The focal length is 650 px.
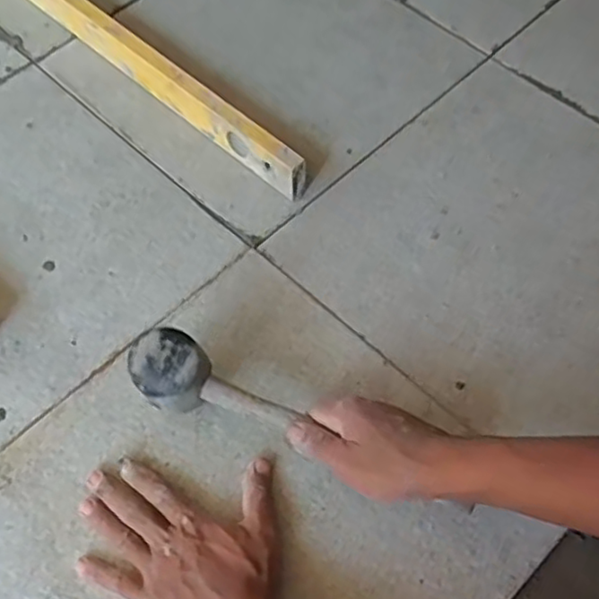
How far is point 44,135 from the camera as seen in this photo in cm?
77.7

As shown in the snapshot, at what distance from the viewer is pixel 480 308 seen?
649mm

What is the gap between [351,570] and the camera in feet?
1.70

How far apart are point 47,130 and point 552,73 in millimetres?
607

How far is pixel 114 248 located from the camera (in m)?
0.69

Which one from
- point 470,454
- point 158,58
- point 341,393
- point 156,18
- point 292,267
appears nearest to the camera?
point 470,454

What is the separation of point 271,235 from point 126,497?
1.000ft

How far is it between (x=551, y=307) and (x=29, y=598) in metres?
0.55

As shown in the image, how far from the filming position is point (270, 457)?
0.56m

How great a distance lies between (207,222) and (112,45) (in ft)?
0.85

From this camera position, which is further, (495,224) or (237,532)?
(495,224)

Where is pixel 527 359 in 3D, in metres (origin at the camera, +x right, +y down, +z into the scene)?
(0.218, 0.059, 0.622)

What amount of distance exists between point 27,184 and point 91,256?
13.2cm

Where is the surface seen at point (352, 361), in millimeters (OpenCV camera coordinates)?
(51, 61, 618)

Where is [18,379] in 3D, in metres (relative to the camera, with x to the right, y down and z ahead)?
(-0.270, 0.078, 0.615)

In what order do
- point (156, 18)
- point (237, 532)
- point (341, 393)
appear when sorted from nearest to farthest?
point (237, 532)
point (341, 393)
point (156, 18)

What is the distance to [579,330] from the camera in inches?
25.24

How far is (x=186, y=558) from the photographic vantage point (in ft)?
1.61

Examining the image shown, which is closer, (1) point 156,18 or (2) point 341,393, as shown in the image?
(2) point 341,393

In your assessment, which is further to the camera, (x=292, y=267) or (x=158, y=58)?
(x=158, y=58)

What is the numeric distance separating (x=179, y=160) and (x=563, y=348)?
45.9 centimetres

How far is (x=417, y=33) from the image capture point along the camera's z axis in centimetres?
84.7

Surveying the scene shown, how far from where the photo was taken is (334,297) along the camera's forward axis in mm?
654
